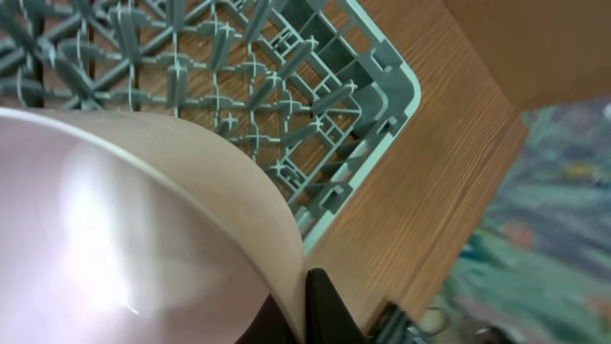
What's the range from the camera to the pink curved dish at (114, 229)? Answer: 128 millimetres
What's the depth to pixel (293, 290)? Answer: 75 millimetres
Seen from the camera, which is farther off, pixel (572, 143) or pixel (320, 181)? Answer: pixel (572, 143)
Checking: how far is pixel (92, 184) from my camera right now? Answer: 118 millimetres
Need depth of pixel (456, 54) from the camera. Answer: 489 millimetres
